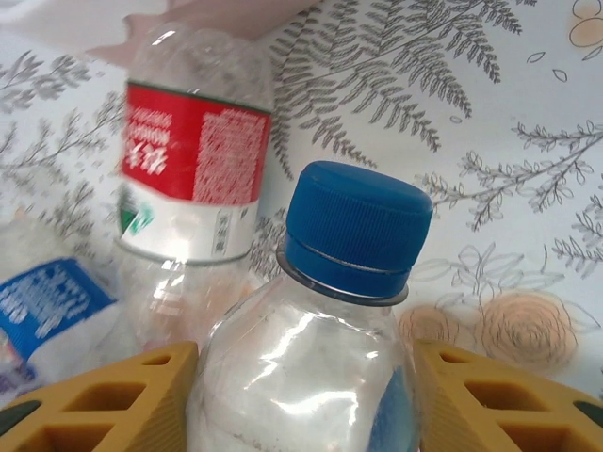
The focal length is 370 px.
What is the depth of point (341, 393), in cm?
7.2
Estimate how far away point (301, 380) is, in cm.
7.2
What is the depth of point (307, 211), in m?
0.075
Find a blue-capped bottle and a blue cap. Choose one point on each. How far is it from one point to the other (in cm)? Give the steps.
Blue-capped bottle: pixel (304, 367), depth: about 7.3 cm
Blue cap: pixel (359, 221), depth: about 7.0 cm
Gap in the image plane: about 3.1 cm
Depth gap = 7.3 - 7.0 = 0.3 cm
Straight-line distance = sqrt(gap in the image plane^2 + depth gap^2) = sqrt(3.1^2 + 0.3^2) = 3.1 cm
